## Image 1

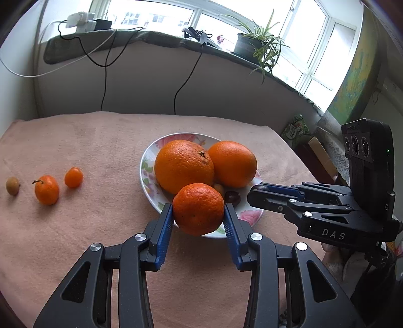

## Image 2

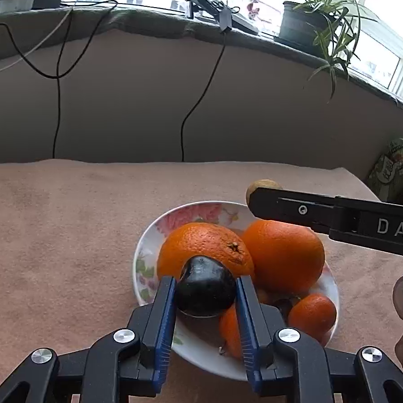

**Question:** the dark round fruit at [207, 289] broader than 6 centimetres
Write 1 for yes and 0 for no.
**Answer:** 0

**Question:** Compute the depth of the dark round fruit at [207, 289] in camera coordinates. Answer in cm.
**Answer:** Approximately 10.9 centimetres.

